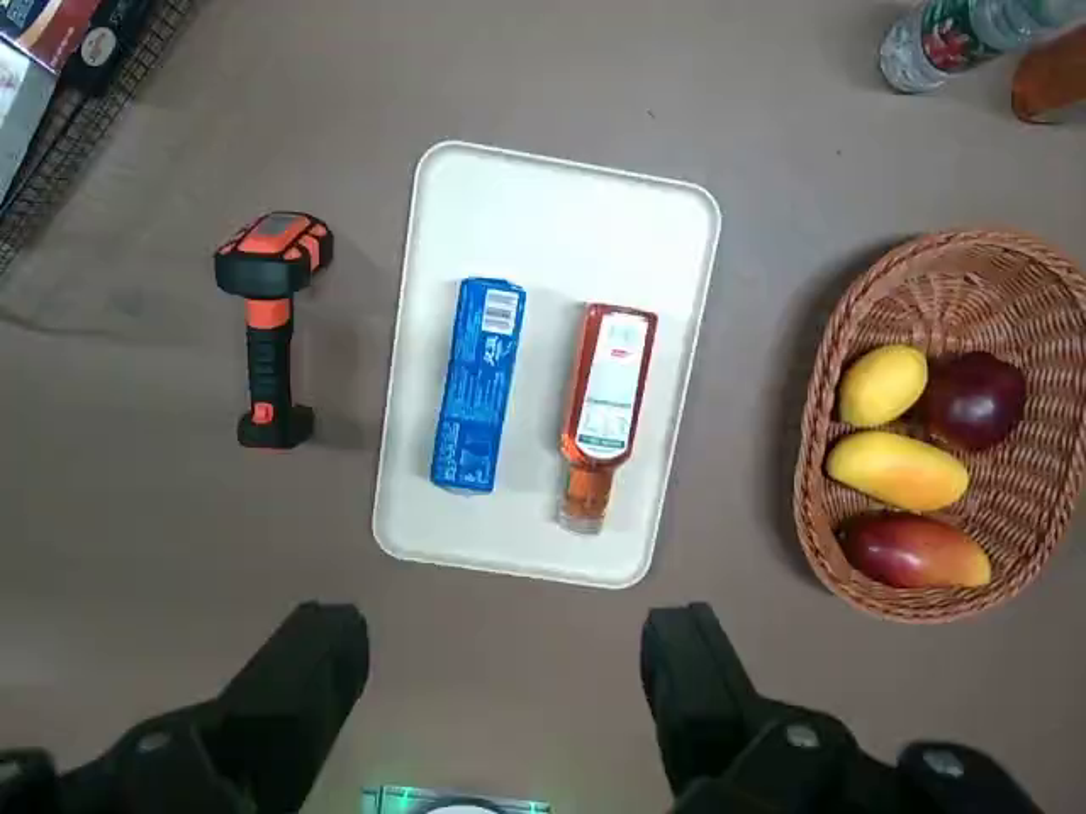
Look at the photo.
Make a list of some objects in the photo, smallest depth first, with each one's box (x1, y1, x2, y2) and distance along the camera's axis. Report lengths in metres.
1. orange black power drill: [216, 212, 334, 449], 0.469 m
2. clear plastic bottle: [881, 0, 1086, 93], 0.492 m
3. blue box: [431, 278, 526, 493], 0.528 m
4. brown bottle: [558, 304, 657, 534], 0.534 m
5. black wire basket: [0, 0, 202, 276], 0.537 m
6. dark purple fruit: [918, 351, 1027, 451], 0.548 m
7. yellow mango: [838, 344, 928, 427], 0.552 m
8. yellow mango: [826, 431, 969, 512], 0.568 m
9. white tray: [373, 142, 721, 588], 0.570 m
10. brown wicker basket: [794, 231, 1086, 622], 0.580 m
11. dark purple fruit: [842, 514, 991, 588], 0.580 m

